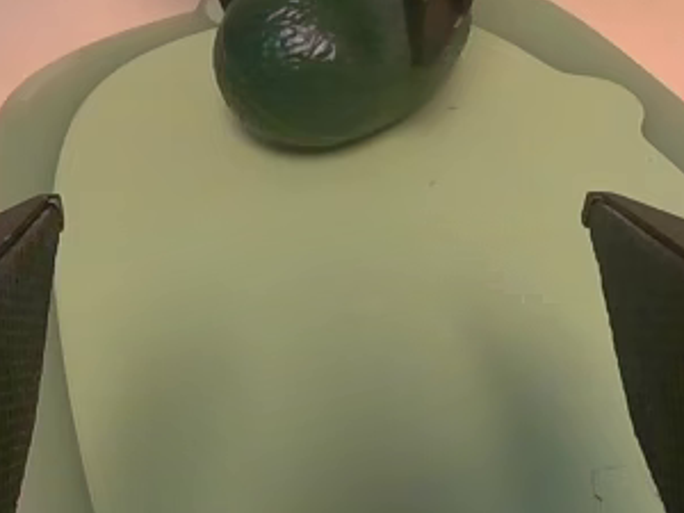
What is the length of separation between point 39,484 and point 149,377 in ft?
0.117

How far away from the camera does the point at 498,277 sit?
0.777 feet

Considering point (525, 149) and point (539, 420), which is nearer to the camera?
point (539, 420)

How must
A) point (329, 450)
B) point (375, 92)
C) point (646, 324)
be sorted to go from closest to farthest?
point (646, 324) < point (329, 450) < point (375, 92)

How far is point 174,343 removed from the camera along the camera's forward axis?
225mm

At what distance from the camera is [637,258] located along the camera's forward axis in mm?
115

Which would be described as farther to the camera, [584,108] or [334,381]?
[584,108]

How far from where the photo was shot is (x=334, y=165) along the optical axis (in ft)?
0.886

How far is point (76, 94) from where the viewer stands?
0.300m

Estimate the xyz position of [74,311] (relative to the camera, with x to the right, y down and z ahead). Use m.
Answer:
(-0.070, 0.014, 0.233)

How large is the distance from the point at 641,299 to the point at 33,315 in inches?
2.97

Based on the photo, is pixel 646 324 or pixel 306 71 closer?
pixel 646 324

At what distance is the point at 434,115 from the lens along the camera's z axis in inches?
11.15

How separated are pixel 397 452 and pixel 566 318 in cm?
5.6

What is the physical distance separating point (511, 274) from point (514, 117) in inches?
2.58

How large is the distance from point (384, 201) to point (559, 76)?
8.1 cm

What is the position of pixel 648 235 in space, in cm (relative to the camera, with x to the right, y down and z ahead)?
(3.7, -0.3, 11.2)

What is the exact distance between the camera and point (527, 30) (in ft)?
1.039

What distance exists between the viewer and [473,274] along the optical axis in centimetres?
23.8

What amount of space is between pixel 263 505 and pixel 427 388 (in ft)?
0.153

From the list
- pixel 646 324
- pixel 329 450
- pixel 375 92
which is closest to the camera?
pixel 646 324

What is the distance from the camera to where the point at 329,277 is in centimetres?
23.9

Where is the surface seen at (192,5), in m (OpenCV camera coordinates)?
(-0.059, -0.099, 0.342)
